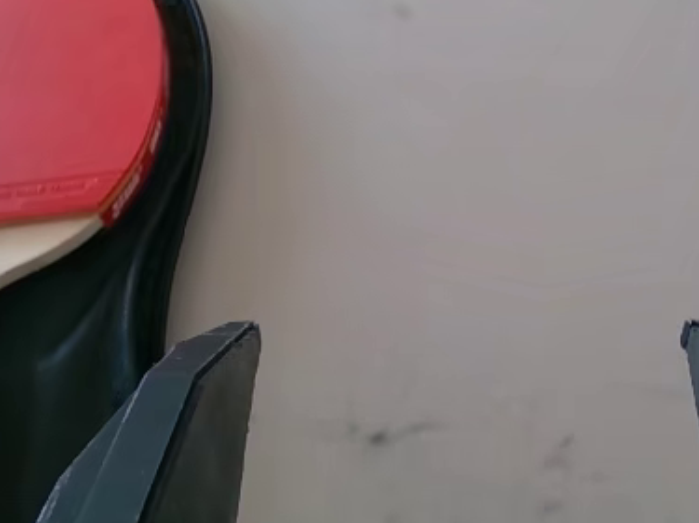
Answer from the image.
Depth estimate for the point at (21, 79), please. Reply in plain English.
The point at (21, 79) appears at a camera distance of 25.8 cm.

The point at (157, 8) or the point at (163, 401): which one is farther away from the camera? Reply in plain English.
Out of the point at (157, 8) and the point at (163, 401), the one further from the camera is the point at (157, 8).

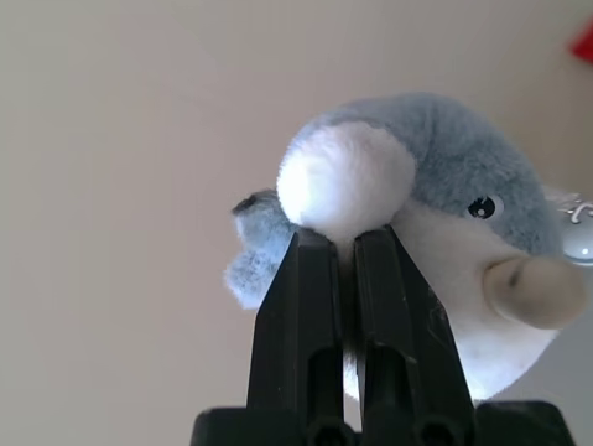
Depth estimate for the point at (380, 176), please. Reply in plain English.
The point at (380, 176) appears at a camera distance of 11.5 cm.

The point at (142, 79) or the point at (190, 364): which one is farther away from the camera? Reply in plain English.
Out of the point at (142, 79) and the point at (190, 364), the one further from the camera is the point at (142, 79).

